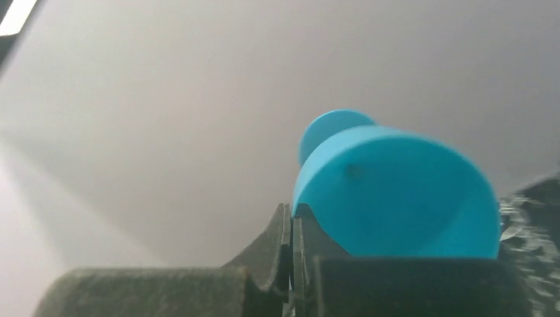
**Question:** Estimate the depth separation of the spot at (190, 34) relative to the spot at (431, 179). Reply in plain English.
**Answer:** The spot at (190, 34) is farther from the camera than the spot at (431, 179) by 0.528m.

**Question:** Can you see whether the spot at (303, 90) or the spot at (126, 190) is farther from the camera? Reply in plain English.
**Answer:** Of the two, the spot at (303, 90) and the spot at (126, 190), the farther is the spot at (126, 190).

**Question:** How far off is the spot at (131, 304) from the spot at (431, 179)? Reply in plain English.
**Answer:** A straight line from the spot at (431, 179) to the spot at (131, 304) would be 0.144m long.

